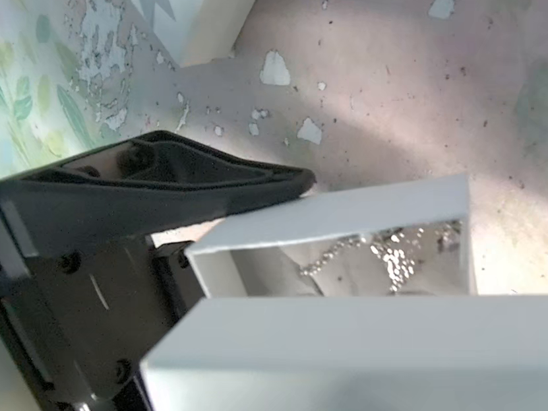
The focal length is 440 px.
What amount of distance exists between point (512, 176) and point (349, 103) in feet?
0.29

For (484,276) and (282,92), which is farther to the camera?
(282,92)

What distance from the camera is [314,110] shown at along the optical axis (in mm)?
237

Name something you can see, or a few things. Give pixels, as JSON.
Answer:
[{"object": "necklace", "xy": [388, 252]}, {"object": "white lid", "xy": [394, 370]}]

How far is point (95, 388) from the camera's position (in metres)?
0.16

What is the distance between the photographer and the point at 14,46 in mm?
425

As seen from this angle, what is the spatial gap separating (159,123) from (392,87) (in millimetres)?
181

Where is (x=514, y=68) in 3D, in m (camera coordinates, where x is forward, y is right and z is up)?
(0.160, 0.095, 0.052)

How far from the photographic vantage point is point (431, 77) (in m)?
0.19

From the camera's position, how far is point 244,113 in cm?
27.3

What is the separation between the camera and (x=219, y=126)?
0.29m

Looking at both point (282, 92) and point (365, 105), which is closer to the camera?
point (365, 105)

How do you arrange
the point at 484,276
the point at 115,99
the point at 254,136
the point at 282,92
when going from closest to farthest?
1. the point at 484,276
2. the point at 282,92
3. the point at 254,136
4. the point at 115,99

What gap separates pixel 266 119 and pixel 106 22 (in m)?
0.14

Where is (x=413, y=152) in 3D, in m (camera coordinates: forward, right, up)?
(0.204, 0.066, 0.023)

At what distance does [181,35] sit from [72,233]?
126 mm

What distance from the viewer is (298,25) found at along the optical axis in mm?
228

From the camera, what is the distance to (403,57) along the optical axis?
0.633 ft
